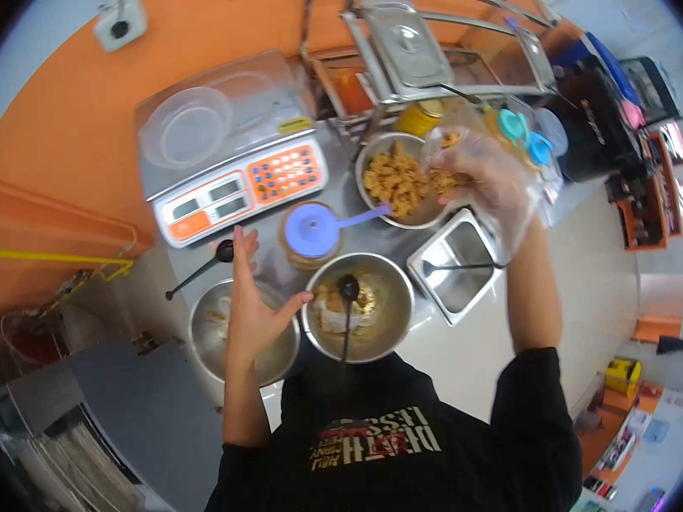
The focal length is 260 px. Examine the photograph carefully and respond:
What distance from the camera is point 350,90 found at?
50.7 cm

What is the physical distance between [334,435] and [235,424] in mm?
158

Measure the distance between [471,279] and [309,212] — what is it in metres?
0.427

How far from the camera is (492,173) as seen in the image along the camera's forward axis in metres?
0.221

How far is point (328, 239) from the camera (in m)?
0.294

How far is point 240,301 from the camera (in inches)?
11.71

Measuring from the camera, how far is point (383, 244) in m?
0.580

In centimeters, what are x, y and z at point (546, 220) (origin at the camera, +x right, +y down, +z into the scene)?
(67.1, -11.7, 66.4)

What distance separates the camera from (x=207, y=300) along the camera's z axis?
1.394 feet

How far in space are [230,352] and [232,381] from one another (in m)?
0.042

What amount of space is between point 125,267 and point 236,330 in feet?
3.539

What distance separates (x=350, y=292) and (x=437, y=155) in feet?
1.027

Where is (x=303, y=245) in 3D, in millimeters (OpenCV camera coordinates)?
(-42, -11, 287)

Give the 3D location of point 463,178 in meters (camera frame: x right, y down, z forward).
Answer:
(0.143, -0.091, 0.276)

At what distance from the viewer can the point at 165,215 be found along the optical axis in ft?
1.260

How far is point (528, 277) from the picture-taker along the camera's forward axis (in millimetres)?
258

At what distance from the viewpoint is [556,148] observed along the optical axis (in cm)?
50.3
